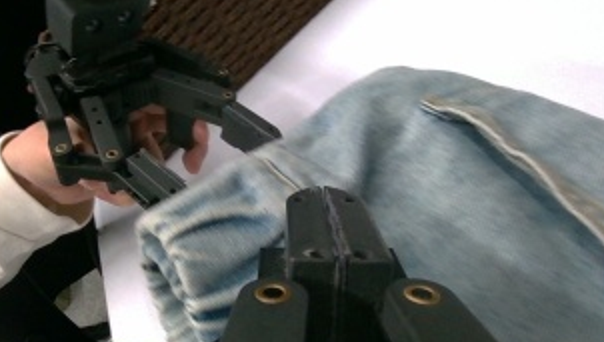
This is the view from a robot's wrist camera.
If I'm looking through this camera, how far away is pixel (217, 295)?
136 millimeters

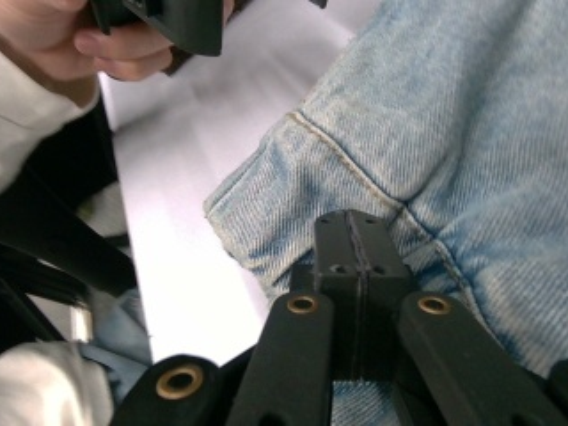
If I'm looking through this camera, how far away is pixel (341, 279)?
80 millimeters

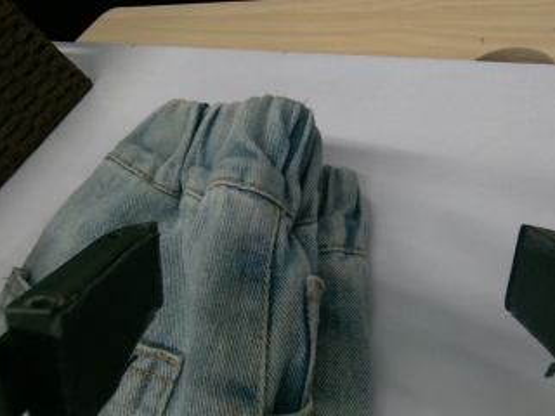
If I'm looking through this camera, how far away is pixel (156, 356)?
137 millimeters

